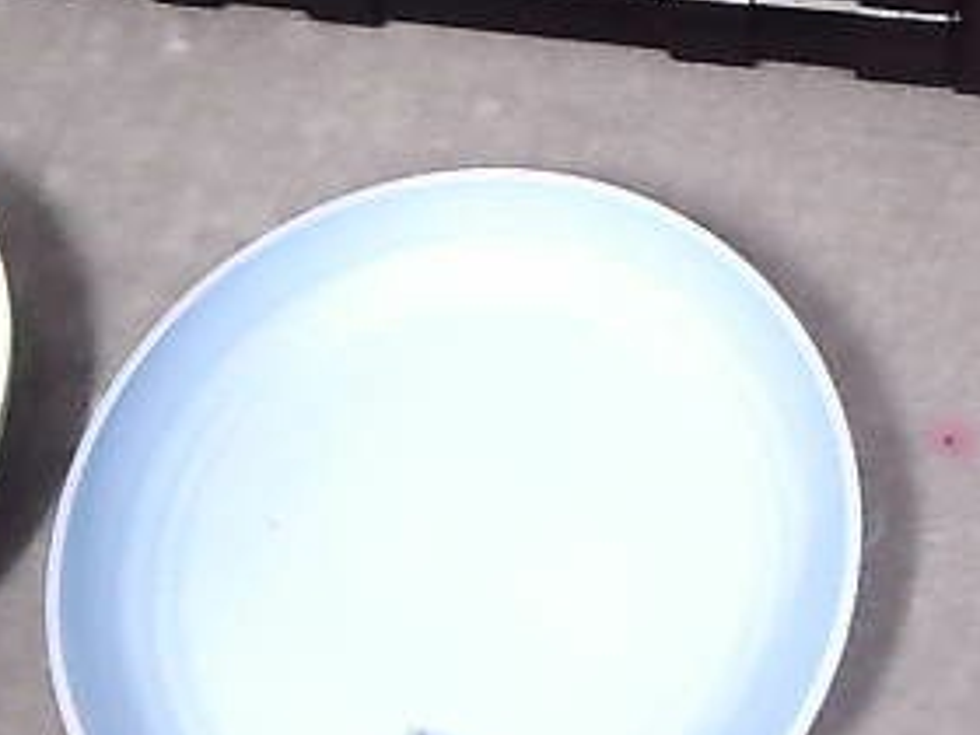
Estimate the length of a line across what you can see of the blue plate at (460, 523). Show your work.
Real size ≈ 19.9 cm
Edges: (50, 540), (862, 540)
Size in the image = 862 - 50 = 812 px
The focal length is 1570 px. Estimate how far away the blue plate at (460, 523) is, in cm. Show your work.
Distance from the camera = focal length · real size / size in the image = 1570 · 19.9 / 812 = 38.5 cm
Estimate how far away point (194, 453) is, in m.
0.43
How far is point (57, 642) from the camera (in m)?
0.39
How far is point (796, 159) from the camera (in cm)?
41.5
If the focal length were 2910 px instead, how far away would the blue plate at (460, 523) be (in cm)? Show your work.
Distance from the camera = focal length · real size / size in the image = 2910 · 19.9 / 812 = 71.3 cm
